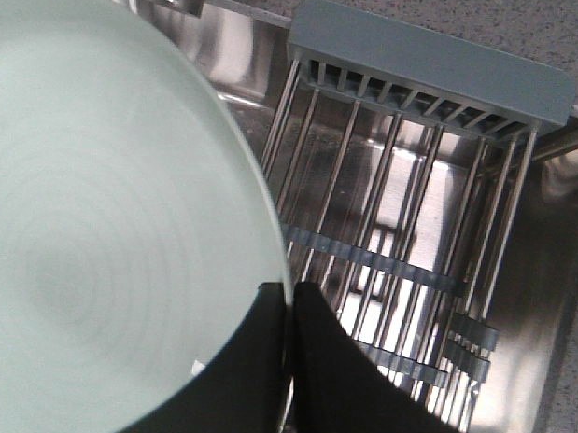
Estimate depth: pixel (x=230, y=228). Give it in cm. Roughly 13.6 centimeters.
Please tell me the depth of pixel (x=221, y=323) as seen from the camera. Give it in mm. Roughly 139 millimeters.
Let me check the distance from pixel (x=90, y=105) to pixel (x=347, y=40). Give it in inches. Roughly 8.2 inches.
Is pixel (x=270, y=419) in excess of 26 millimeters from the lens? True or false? True.
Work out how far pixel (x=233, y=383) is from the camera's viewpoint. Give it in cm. Roughly 7.3 centimeters.
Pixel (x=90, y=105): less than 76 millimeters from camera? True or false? False.
